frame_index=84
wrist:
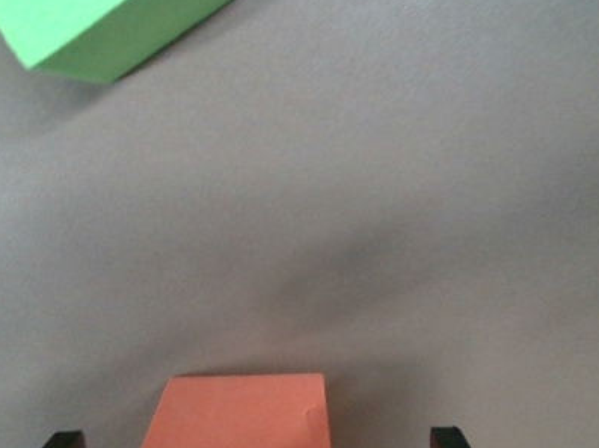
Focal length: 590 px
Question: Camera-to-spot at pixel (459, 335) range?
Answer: I'd say 22.0 cm.

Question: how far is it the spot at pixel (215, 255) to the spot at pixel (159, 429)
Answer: approx 6.2 cm

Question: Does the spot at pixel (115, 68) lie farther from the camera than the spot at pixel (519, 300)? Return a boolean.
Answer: False

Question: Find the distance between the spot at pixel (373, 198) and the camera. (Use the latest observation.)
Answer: Depth: 20.9 cm.

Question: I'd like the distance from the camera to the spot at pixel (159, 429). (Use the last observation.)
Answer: 18.6 cm.

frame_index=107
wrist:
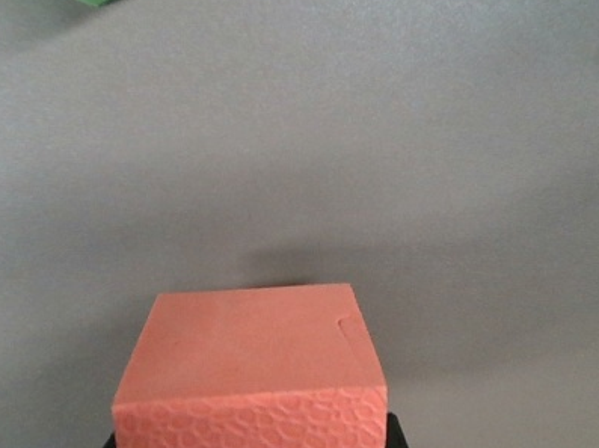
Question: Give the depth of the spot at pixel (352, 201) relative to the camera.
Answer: 21.3 cm.

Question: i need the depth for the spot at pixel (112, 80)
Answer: I'd estimate 20.0 cm.

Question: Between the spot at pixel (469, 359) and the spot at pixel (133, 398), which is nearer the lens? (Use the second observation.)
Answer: The spot at pixel (133, 398) is nearer.

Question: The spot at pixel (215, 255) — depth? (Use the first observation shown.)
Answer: That's 21.3 cm.

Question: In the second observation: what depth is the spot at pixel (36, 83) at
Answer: I'd say 20.0 cm.

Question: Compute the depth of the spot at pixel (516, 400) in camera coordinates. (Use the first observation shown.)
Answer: That's 22.6 cm.

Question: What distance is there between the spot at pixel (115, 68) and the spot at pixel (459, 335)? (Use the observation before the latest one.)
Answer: roughly 15.4 cm

